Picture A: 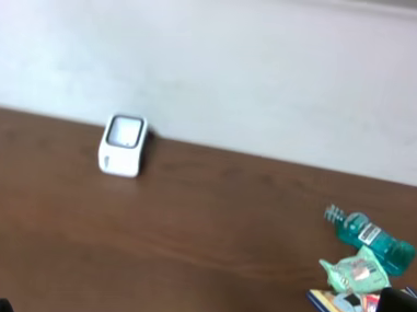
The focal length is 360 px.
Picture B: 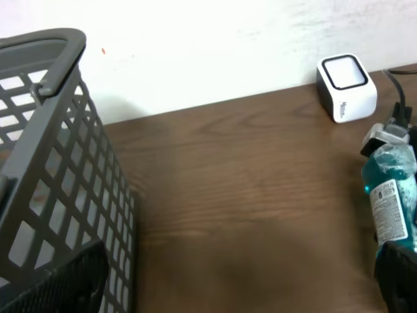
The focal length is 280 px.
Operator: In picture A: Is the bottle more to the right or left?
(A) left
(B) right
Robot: (B) right
